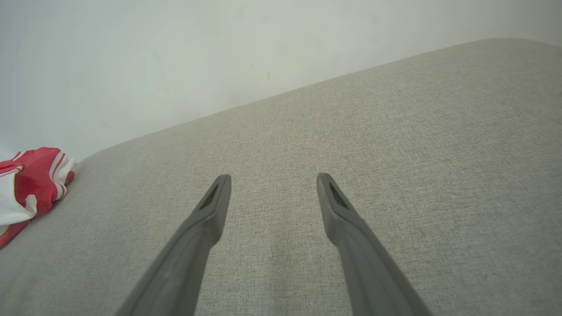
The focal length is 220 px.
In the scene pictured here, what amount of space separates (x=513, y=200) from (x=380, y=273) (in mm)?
159

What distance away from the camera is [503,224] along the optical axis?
0.137m

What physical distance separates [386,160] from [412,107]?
0.094 meters

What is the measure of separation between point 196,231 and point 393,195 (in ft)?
0.508

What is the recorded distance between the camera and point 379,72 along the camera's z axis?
354 mm

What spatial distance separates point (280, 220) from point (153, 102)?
641 millimetres

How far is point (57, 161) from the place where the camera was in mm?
417

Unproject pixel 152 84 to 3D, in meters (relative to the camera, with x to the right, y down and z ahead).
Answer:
(-0.369, -0.259, 0.598)

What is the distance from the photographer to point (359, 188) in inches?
7.38

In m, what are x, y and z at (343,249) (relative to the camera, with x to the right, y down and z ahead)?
(0.022, 0.027, 0.076)

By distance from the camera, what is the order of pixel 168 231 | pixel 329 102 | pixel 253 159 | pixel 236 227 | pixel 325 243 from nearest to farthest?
pixel 325 243
pixel 236 227
pixel 168 231
pixel 253 159
pixel 329 102

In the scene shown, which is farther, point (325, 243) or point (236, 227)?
point (236, 227)

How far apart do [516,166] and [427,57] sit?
28.0 cm

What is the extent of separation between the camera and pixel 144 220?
0.808 ft

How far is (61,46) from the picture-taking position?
546 millimetres

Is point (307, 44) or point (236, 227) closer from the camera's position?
point (236, 227)

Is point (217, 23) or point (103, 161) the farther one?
point (217, 23)

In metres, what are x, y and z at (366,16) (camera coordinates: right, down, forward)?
(0.186, -0.352, 0.463)

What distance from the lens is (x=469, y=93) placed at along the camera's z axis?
23.6cm

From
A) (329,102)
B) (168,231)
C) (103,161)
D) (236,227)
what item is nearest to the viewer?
(236,227)

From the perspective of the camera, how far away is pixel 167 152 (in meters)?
0.354

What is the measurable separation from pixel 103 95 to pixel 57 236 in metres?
0.523

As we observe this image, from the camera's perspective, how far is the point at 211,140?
340 mm
